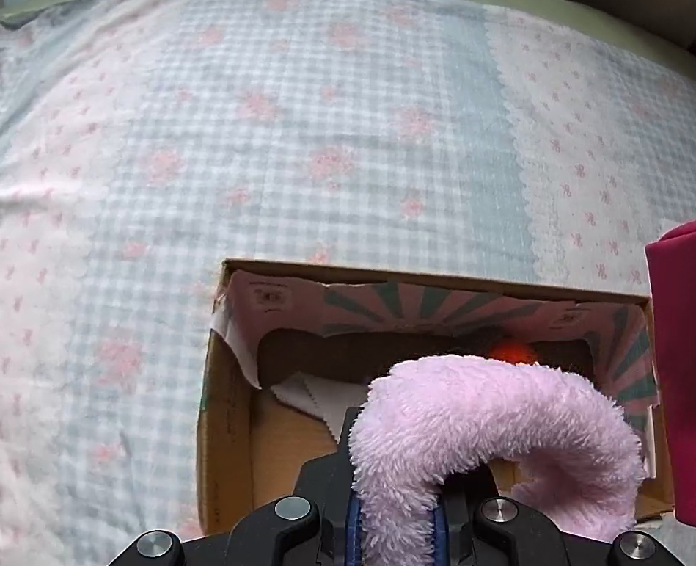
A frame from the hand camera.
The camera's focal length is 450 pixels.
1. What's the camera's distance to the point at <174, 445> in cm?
32.5
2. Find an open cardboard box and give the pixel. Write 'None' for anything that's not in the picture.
<226, 418>
